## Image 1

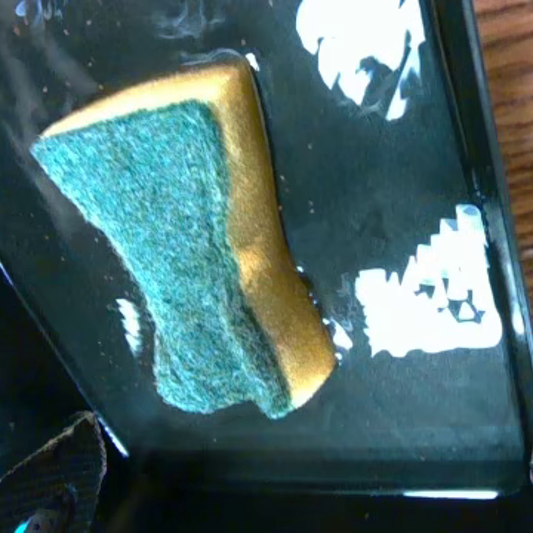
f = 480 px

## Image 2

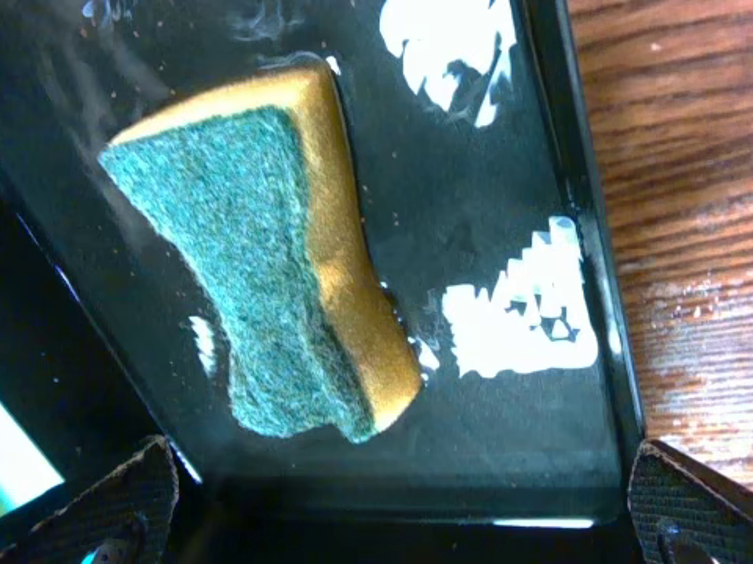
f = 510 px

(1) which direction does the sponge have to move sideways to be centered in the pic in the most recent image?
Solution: right
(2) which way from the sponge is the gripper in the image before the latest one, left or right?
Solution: right
